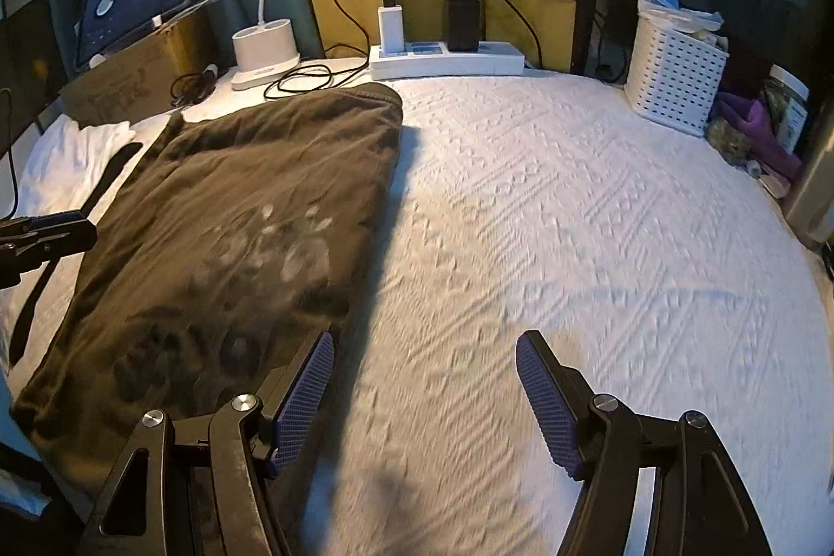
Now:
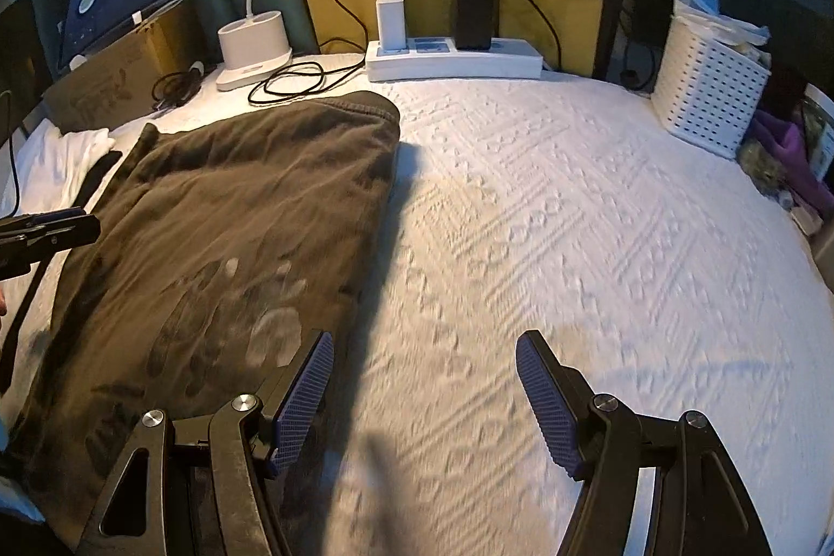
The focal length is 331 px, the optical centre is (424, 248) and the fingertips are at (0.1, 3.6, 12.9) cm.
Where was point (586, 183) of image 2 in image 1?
[561, 153]
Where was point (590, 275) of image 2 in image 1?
[565, 217]
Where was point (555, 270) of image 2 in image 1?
[534, 214]
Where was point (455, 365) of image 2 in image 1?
[455, 281]
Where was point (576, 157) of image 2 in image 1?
[553, 134]
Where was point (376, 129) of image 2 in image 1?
[384, 110]
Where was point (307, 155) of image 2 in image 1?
[327, 132]
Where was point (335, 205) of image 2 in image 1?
[354, 164]
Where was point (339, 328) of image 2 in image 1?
[358, 258]
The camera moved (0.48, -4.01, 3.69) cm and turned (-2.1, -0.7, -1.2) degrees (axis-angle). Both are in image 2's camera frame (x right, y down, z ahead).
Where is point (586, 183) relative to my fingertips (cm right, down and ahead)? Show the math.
Match in image 1: (561, 153)
Lens distortion: too large to triangulate
Estimated depth ≈ 20.6 cm
Right of the camera ≈ 11.2 cm
Down from the camera ≈ -4.4 cm
Offset = (right, down, depth) − fingertips = (11.2, -4.4, 20.6) − (0.1, 3.6, 12.9) = (11.1, -8.0, 7.7) cm
Between the fingers? no
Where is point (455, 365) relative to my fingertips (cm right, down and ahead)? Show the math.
Match in image 1: (455, 281)
Lens distortion: small
Without the rotation = (455, 281) rotated by (2.1, 0.7, 1.2) degrees = (458, 270)
Parallax in y = 270 − 365 = -95 px
Pixels from centre = 270 − 248 = 22 px
Depth = (focal length × move down − pixels from centre × move ahead) ÷ parallax = (331 × (-4.01) − 22 × 3.69) ÷ (-95) = (-1327.31 − 81.18) ÷ (-95) = -1408.49 ÷ (-95) = 14.8 cm
Right of the camera ≈ 1.5 cm
Down from the camera ≈ 5.5 cm
Offset = (right, down, depth) − fingertips = (1.5, 5.5, 14.8) − (0.1, 3.6, 12.9) = (1.4, 1.9, 1.9) cm
Between the fingers? no
